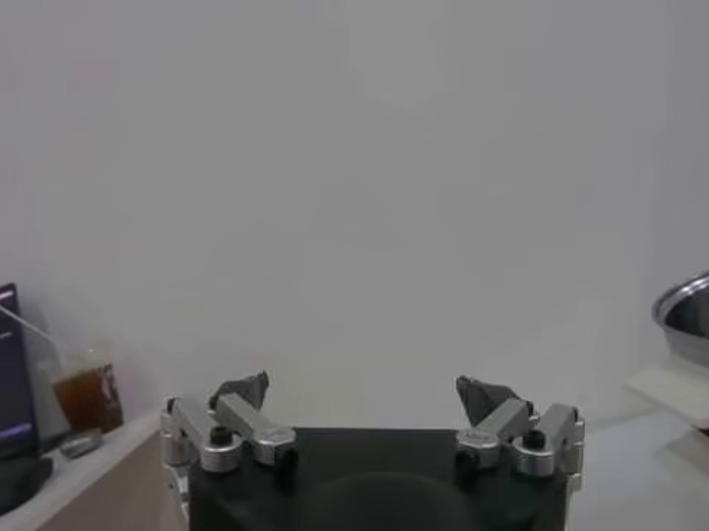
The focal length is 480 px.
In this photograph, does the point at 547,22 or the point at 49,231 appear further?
the point at 49,231

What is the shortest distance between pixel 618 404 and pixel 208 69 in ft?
2.457

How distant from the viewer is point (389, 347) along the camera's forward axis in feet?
2.256

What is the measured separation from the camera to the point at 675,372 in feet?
1.057

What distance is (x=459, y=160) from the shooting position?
658 mm

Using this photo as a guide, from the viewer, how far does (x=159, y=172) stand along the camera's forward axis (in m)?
0.696

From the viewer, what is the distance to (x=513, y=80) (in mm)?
643

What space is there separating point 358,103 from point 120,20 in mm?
372

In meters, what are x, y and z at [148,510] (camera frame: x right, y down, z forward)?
(-0.332, 0.392, 0.748)

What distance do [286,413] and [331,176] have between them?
0.356 meters

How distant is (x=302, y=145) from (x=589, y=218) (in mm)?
409

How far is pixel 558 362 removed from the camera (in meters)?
0.668

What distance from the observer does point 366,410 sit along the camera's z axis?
0.698 metres

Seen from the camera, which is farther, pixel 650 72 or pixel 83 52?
pixel 83 52

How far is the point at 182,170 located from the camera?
27.29 inches

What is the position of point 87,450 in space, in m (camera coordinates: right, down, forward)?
(-0.329, 0.228, 0.573)

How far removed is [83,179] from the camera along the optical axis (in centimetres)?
70.7

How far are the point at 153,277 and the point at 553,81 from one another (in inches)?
24.91

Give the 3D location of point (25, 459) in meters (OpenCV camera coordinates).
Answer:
(-0.351, 0.207, 0.494)

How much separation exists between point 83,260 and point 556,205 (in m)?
0.699

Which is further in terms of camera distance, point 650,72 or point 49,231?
point 49,231
